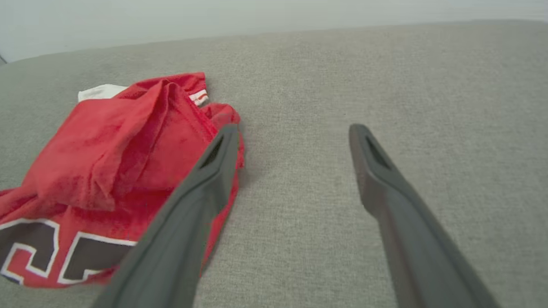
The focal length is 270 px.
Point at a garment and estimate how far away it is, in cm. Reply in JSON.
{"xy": [64, 224], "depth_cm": 16.1}
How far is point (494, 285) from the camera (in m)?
0.158
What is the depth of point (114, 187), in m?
0.157
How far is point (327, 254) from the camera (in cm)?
18.2
